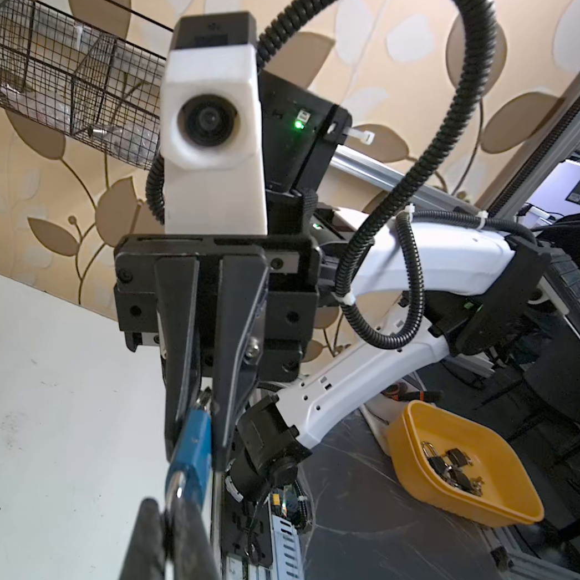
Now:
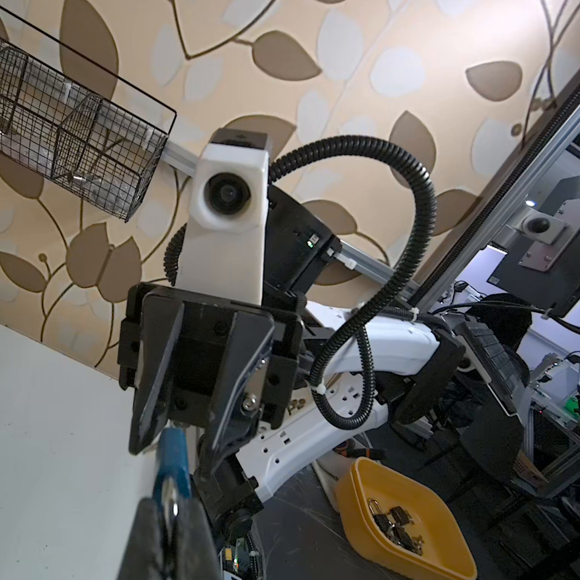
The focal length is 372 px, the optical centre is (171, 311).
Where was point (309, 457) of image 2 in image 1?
[355, 401]
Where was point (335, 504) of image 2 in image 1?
[386, 449]
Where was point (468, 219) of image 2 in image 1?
[546, 127]
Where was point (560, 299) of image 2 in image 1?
out of view
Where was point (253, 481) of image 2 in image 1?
[293, 430]
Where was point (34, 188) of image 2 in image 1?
[56, 147]
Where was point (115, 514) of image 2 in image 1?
[162, 465]
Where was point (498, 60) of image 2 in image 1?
out of view
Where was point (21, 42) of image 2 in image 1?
out of view
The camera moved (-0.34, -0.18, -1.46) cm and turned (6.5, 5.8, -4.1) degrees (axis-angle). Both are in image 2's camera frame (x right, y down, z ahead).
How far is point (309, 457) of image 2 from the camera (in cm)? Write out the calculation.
In image 1: (355, 401)
Lens distortion: small, but non-square pixels can throw off triangulation
Depth by eye ~ 46.5 cm
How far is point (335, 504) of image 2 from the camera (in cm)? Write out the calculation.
In image 1: (386, 449)
Lens distortion: small, but non-square pixels can throw off triangulation
Depth by eye ~ 73.7 cm
